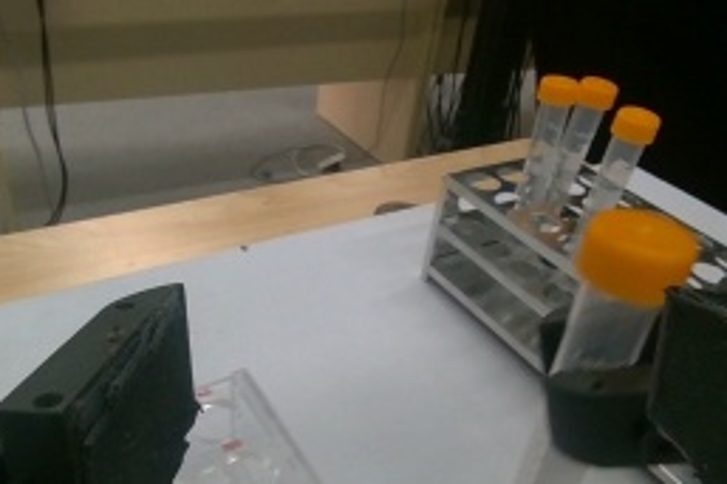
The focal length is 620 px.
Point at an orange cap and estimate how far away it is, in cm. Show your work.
Position in the image: (640, 247)
Edge pixels: (588, 234), (686, 276)
Apparent span = sqrt((686 - 588)**2 + (276 - 234)**2) = 107 px
Physical span ~ 2.0 cm
Distance from the camera = focal length * physical span / apparent span = 620 * 2.0 / 107 = 11.6 cm
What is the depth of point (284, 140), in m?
2.18
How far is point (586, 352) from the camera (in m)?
0.14
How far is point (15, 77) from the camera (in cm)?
128.1
